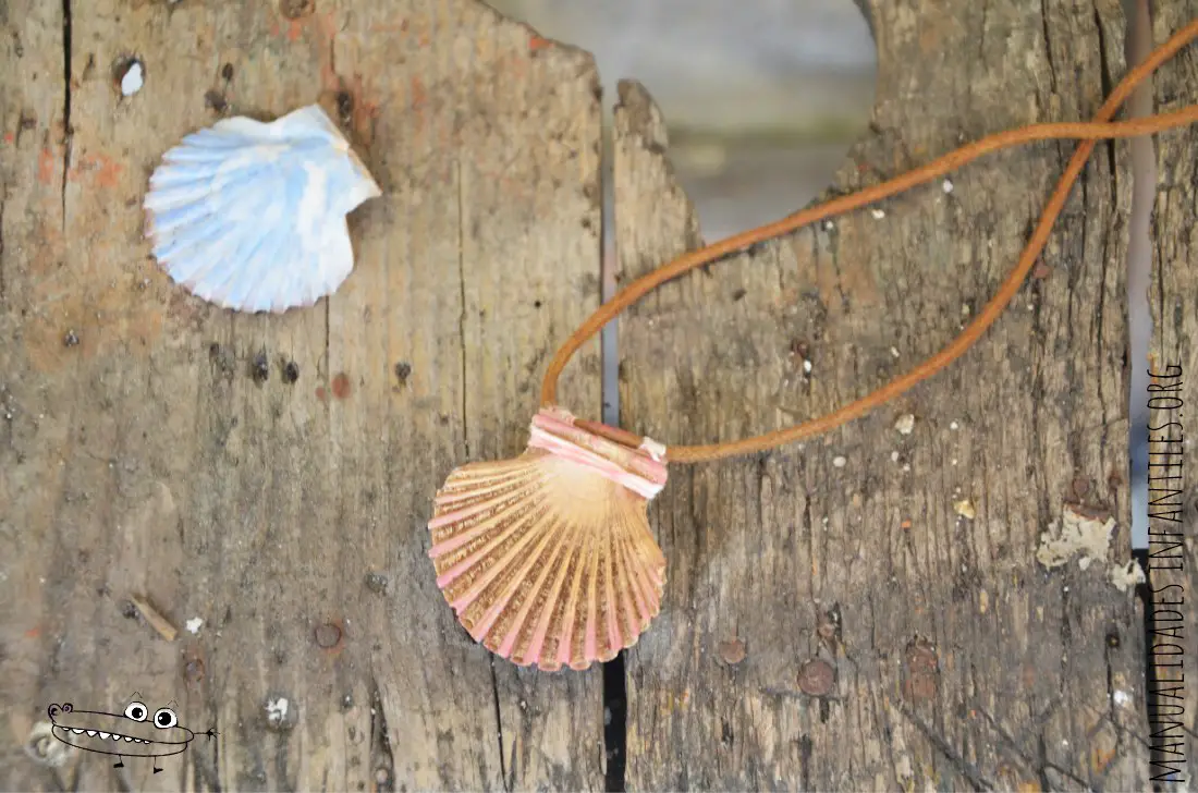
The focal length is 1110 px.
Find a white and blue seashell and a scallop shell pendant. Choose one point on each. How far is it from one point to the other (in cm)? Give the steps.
White and blue seashell: pixel (258, 209), depth ≈ 20.9 cm
Scallop shell pendant: pixel (553, 547), depth ≈ 20.1 cm
Offset in the image plane ≈ 8.4 cm
Depth offset = 20.9 - 20.1 = 0.8 cm
Distance = sqrt(offset in the image plane^2 + depth offset^2) = sqrt(8.4^2 + 0.8^2) = 8.4 cm
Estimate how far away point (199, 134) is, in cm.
21.1
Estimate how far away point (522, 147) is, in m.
0.215
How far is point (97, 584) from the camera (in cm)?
21.3
